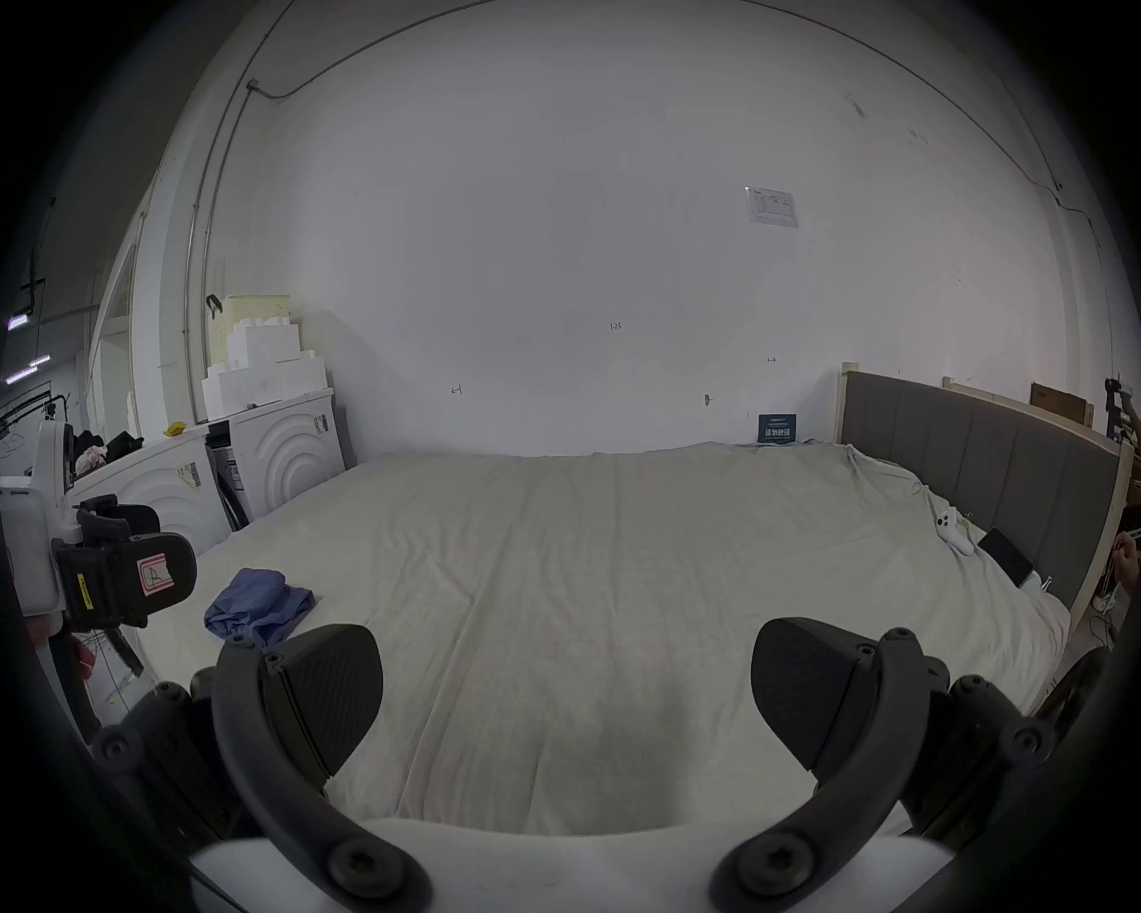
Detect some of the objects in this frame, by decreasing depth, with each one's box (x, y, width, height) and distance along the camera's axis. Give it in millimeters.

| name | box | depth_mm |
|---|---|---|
| dark blue sign | [758, 414, 38, 30] | 1214 |
| beige bed sheet | [140, 443, 928, 391] | 412 |

